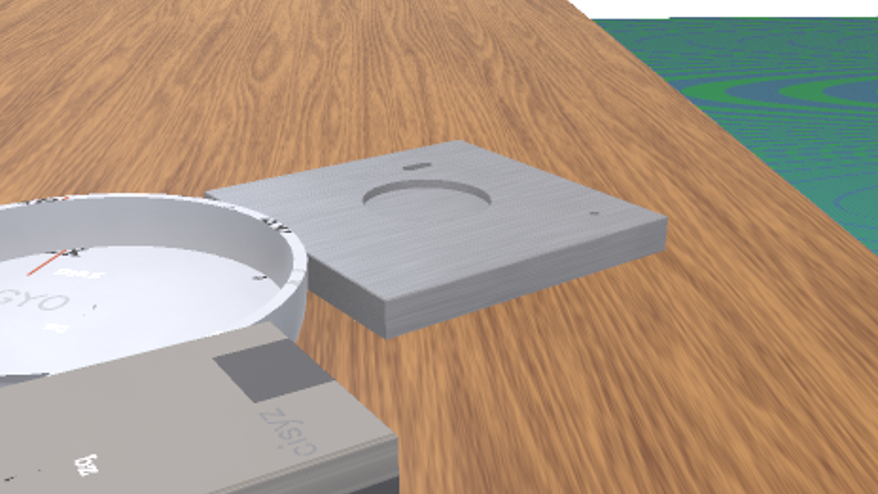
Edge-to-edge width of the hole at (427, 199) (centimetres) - 5 cm
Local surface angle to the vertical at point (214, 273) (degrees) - 90 degrees
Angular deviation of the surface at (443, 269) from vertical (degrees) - 90 degrees
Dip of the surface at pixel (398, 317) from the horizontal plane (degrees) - 90 degrees
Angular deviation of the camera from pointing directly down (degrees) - 68 degrees
